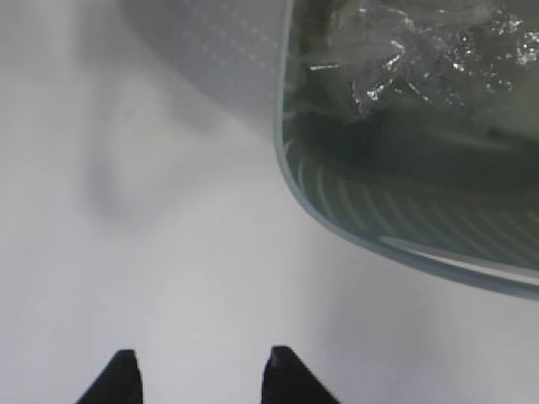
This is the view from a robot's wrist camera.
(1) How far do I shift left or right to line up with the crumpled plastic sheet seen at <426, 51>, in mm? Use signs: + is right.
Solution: 86
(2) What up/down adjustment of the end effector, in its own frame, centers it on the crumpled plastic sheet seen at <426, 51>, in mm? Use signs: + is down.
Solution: -55
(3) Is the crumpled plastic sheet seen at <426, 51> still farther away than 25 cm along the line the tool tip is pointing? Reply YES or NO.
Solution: NO
